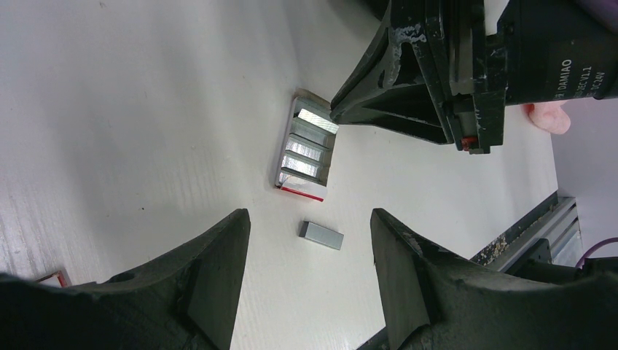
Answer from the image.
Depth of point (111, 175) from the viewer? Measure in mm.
About 163 millimetres from the camera.
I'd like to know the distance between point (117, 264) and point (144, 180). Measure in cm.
About 4.6 centimetres, straight-line.
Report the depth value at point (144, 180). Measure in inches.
Its depth is about 6.8 inches.
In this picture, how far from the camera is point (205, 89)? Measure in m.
Estimated at 0.196 metres.
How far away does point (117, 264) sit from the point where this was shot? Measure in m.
I'd say 0.163 metres.
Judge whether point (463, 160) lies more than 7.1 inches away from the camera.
yes
